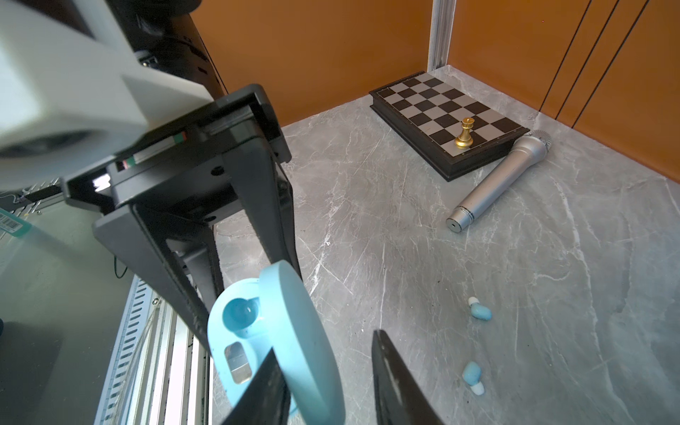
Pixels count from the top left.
Q: Where along the depth axis is the table at pixel <404, 220>, counting from the camera? [inches] Return JSON.
A: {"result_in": 15.6}
Q: The spot at <234, 68>: less than 11 inches from camera? Return JSON.
A: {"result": false}
Q: What is the depth value of the spot at <343, 73>? [inches] Return JSON.
A: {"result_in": 27.0}
Q: Find the real distance, not the image one, between the table at pixel <404, 220> and the spot at <220, 182>. [inches] Return JSON.
A: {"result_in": 12.7}
Q: Need to know the nearer one: the spot at <550, 20> or the spot at <274, 391>. Return JSON.
A: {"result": "spot at <274, 391>"}
Q: What distance separates the spot at <234, 68> from the spot at <274, 391>? [inches] Return JSON.
A: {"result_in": 26.7}
